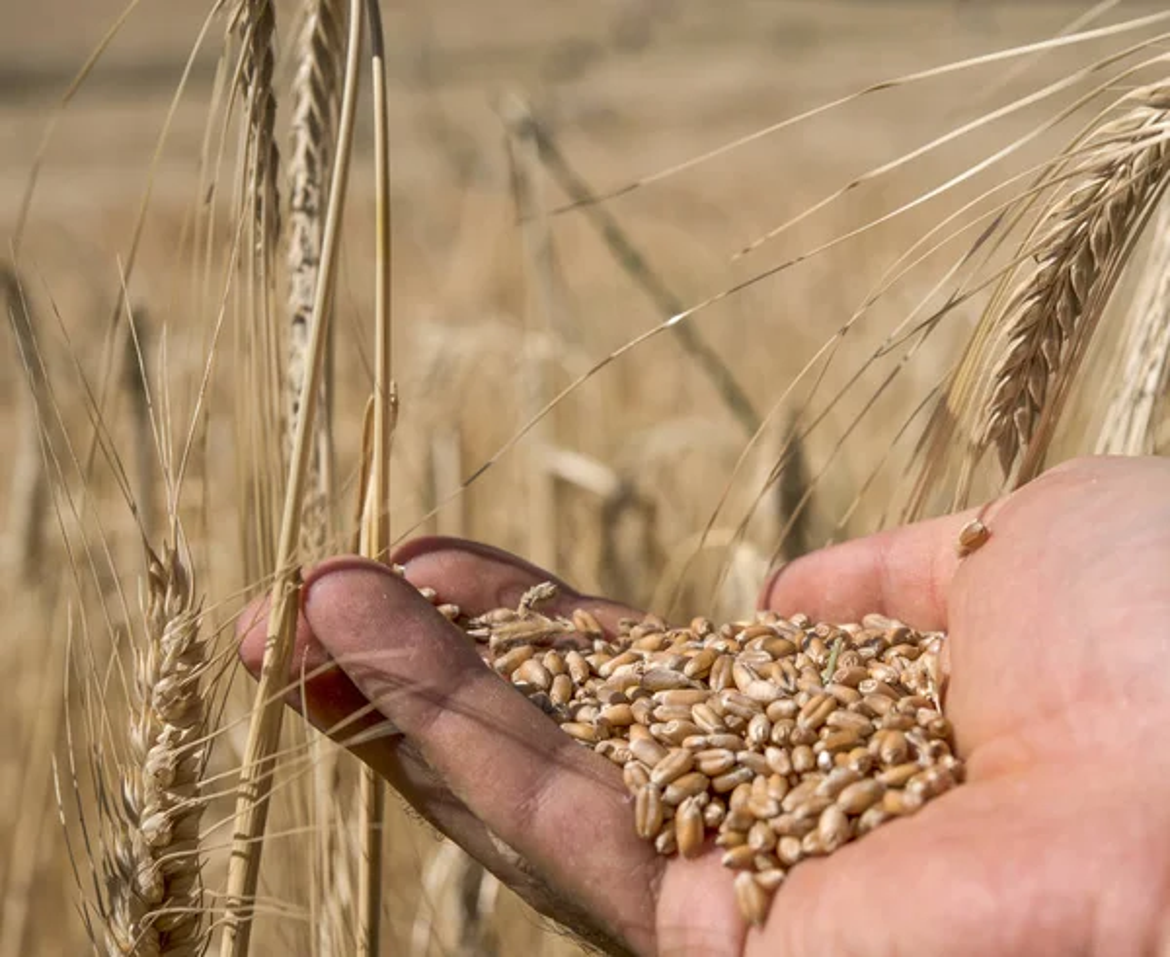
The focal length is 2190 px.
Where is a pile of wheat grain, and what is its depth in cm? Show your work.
Location: (741, 726)
Endpoints: (426, 593), (960, 776)
Apparent span = sqrt((960 - 426)**2 + (776 - 593)**2) = 564 px
True span ~ 10.5 cm
Depth = focal length * true span / apparent span = 2190 * 10.5 / 564 = 40.8 cm
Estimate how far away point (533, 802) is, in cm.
37.5
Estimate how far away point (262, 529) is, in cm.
37.5
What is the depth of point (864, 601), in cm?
46.0
